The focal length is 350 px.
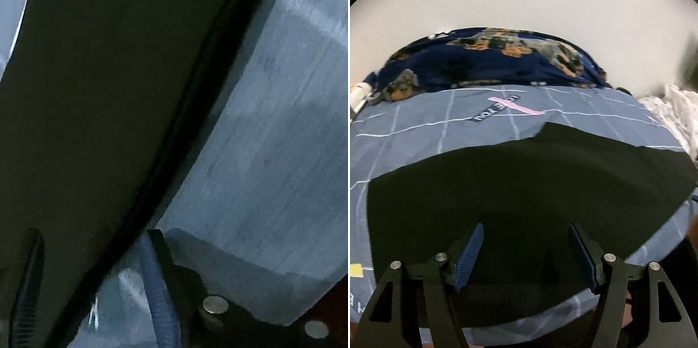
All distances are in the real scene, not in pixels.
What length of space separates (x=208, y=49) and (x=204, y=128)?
0.03 metres

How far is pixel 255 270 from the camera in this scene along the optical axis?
0.11 metres

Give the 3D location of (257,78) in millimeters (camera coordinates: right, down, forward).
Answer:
(28, -30, 108)

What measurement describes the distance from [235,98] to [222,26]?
24 mm

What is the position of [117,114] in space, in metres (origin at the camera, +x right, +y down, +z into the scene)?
(-0.022, -0.024, 0.137)

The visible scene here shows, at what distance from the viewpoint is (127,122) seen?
133 millimetres

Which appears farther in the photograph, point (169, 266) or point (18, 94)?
point (18, 94)

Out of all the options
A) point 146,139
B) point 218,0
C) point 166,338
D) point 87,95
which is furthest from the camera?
point 87,95

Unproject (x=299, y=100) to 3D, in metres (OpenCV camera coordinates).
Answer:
(0.039, -0.021, 0.099)

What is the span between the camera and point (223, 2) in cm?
10.1

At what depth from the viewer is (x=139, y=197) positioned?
0.13 m

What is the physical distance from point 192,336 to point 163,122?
73mm

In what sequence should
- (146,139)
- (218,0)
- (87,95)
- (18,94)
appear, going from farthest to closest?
1. (18,94)
2. (87,95)
3. (146,139)
4. (218,0)

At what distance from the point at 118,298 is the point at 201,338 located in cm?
8.6

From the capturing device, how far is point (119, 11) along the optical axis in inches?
5.21

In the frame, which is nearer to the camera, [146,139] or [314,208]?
[314,208]

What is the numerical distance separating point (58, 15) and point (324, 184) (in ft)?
0.49

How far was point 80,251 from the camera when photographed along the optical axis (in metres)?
0.15

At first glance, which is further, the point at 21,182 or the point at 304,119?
the point at 21,182

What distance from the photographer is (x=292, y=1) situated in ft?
0.31

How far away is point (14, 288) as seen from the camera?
0.268ft

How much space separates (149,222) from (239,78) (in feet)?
0.22

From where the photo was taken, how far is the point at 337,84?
91mm
